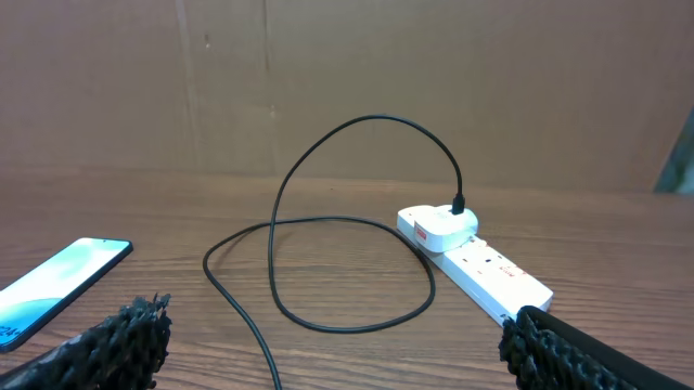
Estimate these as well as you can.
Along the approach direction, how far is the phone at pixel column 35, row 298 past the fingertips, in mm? 195 mm
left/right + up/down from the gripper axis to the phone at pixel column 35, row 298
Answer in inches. left 12.0 in, down 6.5 in
